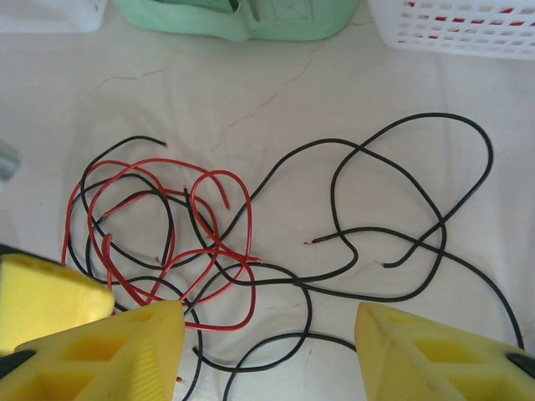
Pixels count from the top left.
fingertip plane to the green pouch near x=273, y=20 = 9 in
lateral move to align with the white plastic basket near x=21, y=16 = Left 10 in
TCP to the white plastic basket near x=21, y=16 along tool axis = 13 in
